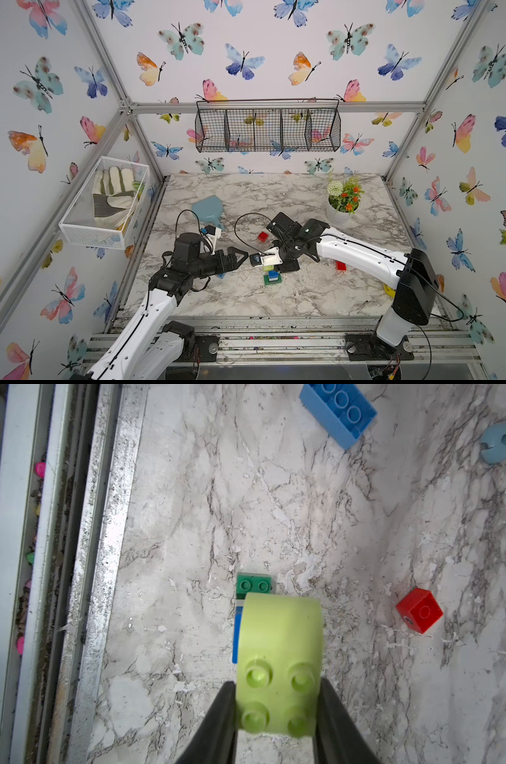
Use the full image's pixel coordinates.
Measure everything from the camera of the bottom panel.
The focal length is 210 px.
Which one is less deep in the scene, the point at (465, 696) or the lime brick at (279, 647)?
the lime brick at (279, 647)
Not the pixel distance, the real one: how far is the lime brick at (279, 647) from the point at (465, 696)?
13.6 in
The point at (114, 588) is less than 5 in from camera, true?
no
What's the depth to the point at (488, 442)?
8.2 in
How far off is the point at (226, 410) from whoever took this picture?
7.6 in
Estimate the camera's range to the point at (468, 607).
9.4 in
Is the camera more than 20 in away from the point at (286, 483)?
no
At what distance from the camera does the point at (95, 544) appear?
8.6 in
